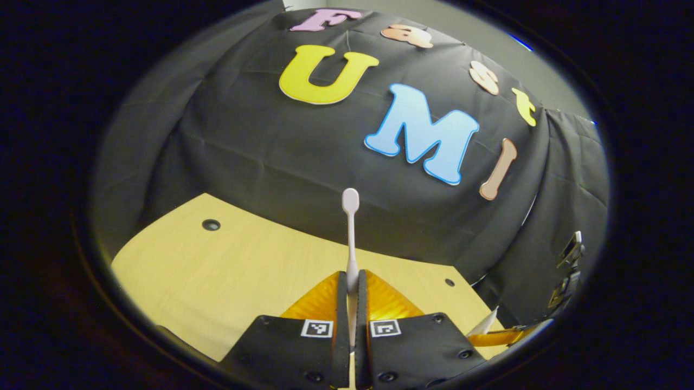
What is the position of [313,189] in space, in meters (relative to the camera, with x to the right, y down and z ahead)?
(-0.127, -0.042, 0.616)

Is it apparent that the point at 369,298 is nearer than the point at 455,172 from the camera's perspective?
Yes

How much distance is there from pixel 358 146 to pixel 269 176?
35.3 cm

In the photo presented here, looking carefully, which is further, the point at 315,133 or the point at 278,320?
the point at 315,133

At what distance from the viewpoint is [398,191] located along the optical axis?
24.50 inches

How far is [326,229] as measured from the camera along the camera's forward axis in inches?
25.67

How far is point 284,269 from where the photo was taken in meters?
0.419

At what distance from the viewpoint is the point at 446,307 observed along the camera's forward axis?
0.424 m

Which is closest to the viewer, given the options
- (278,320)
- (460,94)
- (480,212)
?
(278,320)

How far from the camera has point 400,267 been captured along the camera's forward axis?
629mm

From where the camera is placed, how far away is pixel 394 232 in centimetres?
66.1

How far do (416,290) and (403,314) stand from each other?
0.558m

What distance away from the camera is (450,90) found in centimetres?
47.0

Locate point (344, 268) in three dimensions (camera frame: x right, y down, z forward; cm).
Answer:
(-1.2, 25.3, 52.2)

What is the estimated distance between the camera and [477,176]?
0.599 metres

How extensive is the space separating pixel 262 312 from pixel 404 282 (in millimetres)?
475

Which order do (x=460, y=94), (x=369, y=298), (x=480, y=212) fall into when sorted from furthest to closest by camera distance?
(x=480, y=212) > (x=460, y=94) > (x=369, y=298)

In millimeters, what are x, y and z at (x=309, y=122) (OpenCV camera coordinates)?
(-140, -318, 560)

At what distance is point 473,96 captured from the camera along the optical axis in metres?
0.462

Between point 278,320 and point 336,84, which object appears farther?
point 336,84

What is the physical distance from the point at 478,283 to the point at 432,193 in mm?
742

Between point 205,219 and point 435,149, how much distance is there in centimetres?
87.7

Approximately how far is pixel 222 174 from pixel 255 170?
7.06 inches
